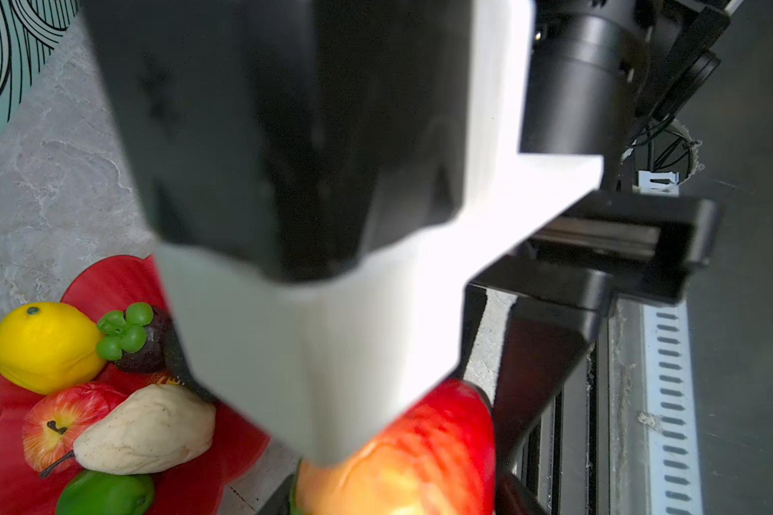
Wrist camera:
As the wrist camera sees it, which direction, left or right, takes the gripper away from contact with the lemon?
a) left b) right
b
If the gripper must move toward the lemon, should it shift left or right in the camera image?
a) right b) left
b
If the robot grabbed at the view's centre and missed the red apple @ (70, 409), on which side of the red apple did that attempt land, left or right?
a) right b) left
a
